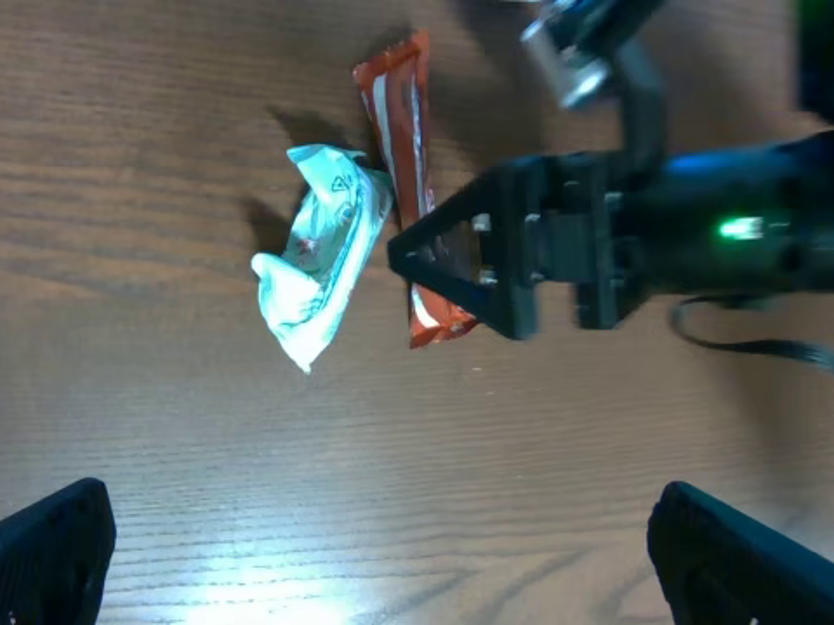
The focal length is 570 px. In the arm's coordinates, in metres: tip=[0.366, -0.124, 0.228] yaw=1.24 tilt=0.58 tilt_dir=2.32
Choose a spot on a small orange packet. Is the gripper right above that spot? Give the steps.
Small orange packet: at (391, 77)
Spot straight below the gripper: (254, 392)
Error right in the image ≈ 0.070 m
Error up in the image ≈ 0.177 m
Image right, in the arm's axes = (cos(yaw), sin(yaw)) = (cos(1.24), sin(1.24)) = (0.325, 0.946)
Image up, in the arm's axes = (-sin(yaw), cos(yaw)) = (-0.946, 0.325)
Move = error right * image right + error up * image up = 0.070 * (0.325, 0.946) + 0.177 * (-0.946, 0.325) = (-0.145, 0.124) m
New position = tip + move = (0.366, -0.124) + (-0.145, 0.124) = (0.221, 0.000) m
Distance to move = sqrt((-0.145)^2 + 0.124^2) = 0.191 m
Lined up (within 0.02 m)? 0.191 >= 0.02, so no
